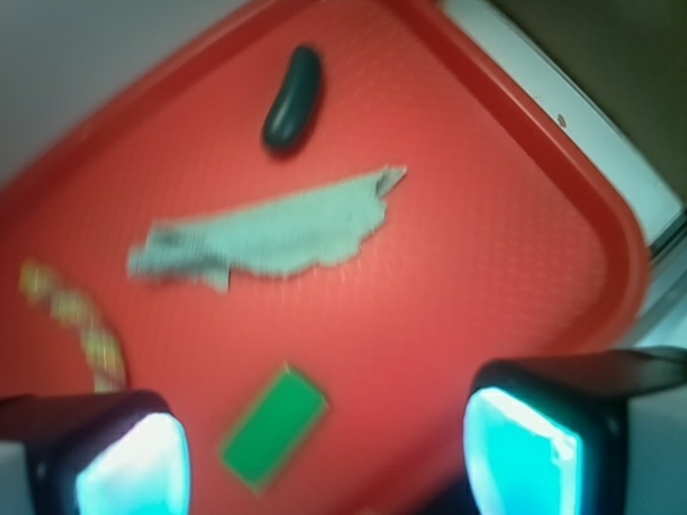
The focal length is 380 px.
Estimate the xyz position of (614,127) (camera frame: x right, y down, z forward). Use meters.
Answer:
(0.186, -0.089, 0.249)

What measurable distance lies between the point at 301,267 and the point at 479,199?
115mm

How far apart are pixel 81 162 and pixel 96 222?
0.046 meters

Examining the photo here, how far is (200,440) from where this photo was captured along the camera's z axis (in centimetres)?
21.0

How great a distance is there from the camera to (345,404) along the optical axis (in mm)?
210

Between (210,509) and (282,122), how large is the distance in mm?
233

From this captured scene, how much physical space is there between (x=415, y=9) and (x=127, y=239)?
0.242m

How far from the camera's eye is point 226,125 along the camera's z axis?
245 millimetres

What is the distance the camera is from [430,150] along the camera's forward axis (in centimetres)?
23.5

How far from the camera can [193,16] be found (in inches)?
9.55

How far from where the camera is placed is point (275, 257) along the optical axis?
22.5 centimetres

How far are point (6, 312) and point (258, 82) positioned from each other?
0.767 ft

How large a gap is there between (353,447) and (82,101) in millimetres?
285

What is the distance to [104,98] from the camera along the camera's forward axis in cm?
24.5

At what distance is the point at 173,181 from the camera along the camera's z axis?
0.240 meters

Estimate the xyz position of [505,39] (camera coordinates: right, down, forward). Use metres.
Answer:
(0.115, -0.154, 0.260)

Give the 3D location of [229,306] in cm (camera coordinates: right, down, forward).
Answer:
(-6.9, 2.9, 22.3)

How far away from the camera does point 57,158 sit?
241 millimetres
